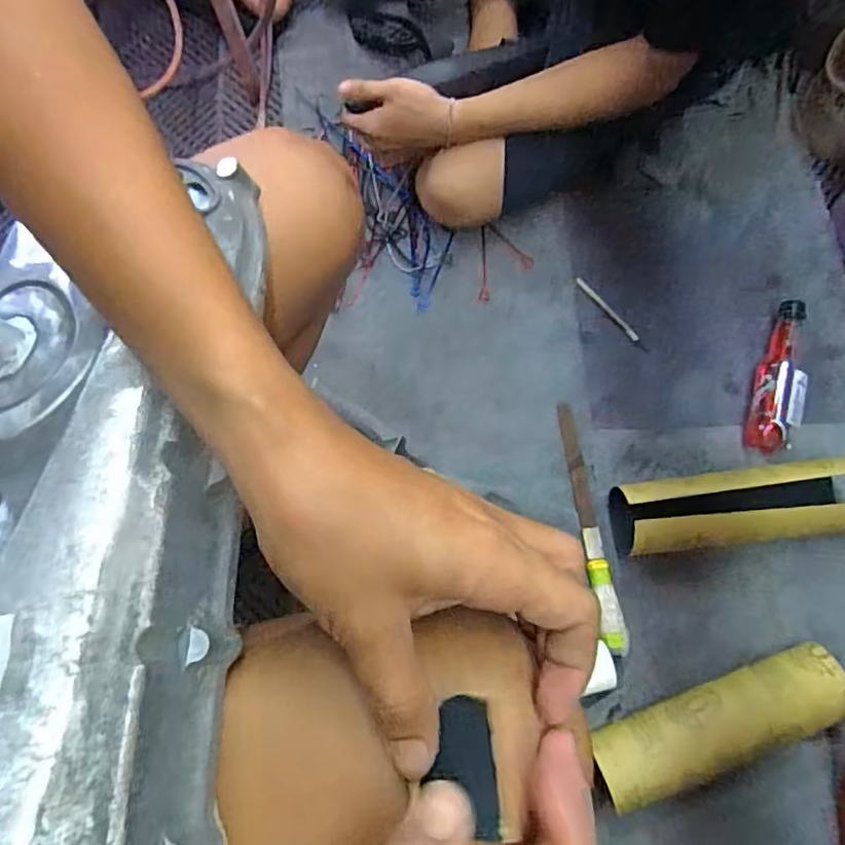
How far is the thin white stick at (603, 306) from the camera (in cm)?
82.1
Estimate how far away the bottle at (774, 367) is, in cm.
76.6
